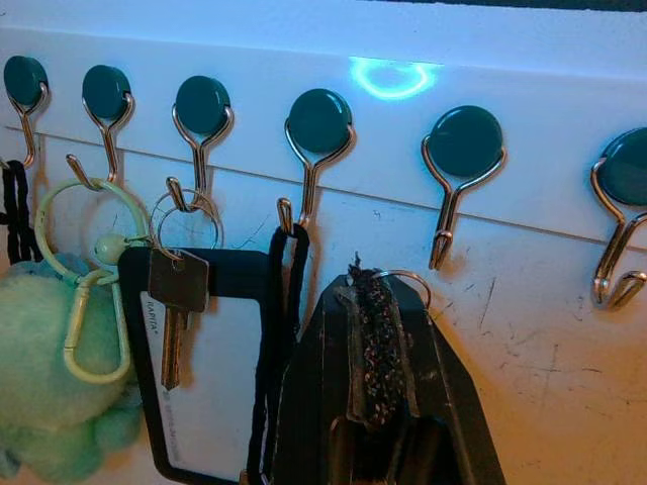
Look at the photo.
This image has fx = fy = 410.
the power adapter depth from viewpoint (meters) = Not visible.
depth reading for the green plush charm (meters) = 0.139
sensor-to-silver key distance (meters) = 0.139
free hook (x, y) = column 451, row 191
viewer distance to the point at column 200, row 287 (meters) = 0.136
